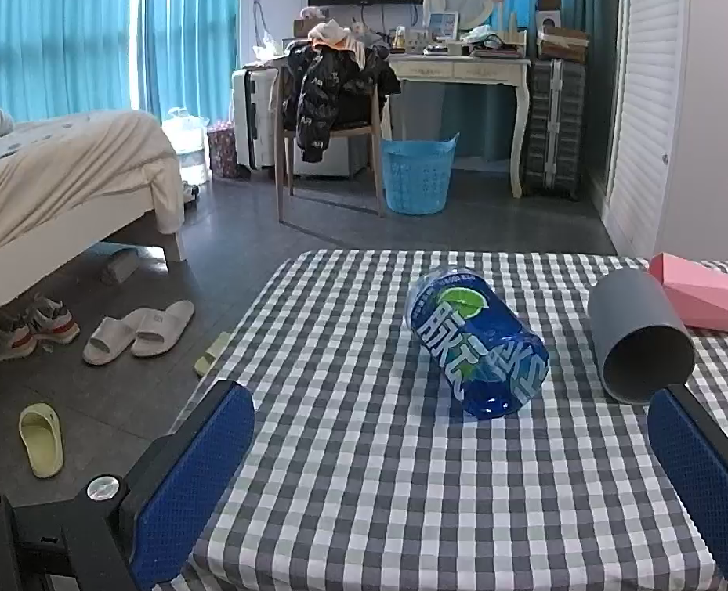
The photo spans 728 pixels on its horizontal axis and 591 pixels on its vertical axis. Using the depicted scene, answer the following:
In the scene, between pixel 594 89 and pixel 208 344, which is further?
pixel 594 89

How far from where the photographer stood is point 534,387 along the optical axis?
1.007ft

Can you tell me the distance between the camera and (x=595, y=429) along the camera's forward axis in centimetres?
29.1

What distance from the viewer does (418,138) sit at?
108.28 inches

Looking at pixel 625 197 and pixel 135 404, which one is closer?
pixel 135 404

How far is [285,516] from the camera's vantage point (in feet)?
0.83

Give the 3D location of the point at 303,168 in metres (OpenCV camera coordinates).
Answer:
(-0.359, -0.715, 2.692)

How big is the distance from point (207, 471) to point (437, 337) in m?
0.25

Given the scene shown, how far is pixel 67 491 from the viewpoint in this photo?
2.729 feet

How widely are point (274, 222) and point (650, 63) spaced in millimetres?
1664

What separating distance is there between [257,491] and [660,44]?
5.149 feet

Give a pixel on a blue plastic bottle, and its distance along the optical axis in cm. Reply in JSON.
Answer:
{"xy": [478, 339], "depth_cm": 29.6}

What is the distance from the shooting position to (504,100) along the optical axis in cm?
240.3

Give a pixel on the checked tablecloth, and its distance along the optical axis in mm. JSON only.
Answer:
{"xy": [428, 481], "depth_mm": 270}

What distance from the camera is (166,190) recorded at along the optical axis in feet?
5.18

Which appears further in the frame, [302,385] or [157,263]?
[157,263]

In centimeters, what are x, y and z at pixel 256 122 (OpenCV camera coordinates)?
(-65.2, -98.2, 264.1)

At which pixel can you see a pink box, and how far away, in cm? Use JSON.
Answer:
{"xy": [699, 297], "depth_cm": 34.8}

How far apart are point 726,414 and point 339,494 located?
11.02 inches

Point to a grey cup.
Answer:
(635, 336)

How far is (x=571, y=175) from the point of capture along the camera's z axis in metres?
2.21
